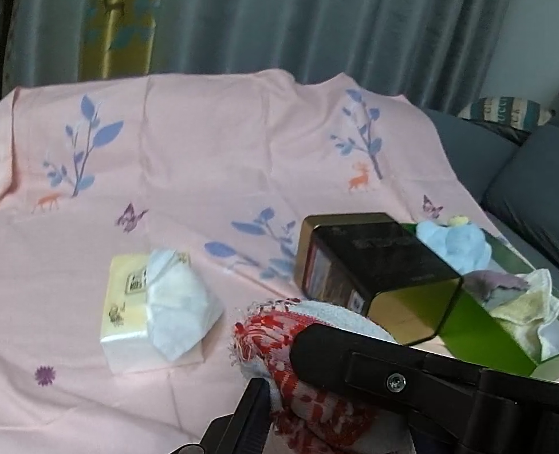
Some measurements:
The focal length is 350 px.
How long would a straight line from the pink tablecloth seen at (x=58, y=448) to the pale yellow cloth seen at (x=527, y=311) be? about 0.501 m
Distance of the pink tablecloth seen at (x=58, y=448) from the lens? about 0.203 m
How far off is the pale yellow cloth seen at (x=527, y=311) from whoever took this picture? about 0.330 m
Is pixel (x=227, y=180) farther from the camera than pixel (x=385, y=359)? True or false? true
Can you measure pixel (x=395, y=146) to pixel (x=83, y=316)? about 0.681 m
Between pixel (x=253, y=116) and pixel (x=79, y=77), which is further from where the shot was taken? pixel (x=79, y=77)
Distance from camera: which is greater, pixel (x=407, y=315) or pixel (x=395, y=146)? pixel (x=395, y=146)
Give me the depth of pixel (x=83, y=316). about 0.339 m
